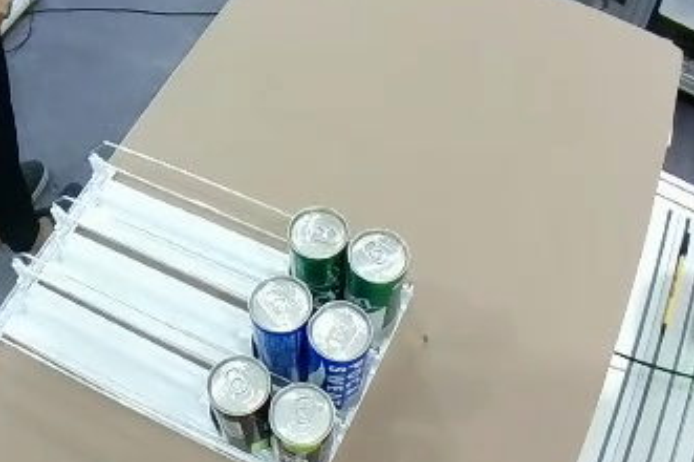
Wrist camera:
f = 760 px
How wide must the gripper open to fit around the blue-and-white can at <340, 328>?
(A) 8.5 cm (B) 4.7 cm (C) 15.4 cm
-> B
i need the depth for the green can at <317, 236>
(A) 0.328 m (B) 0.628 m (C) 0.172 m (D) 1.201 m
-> B
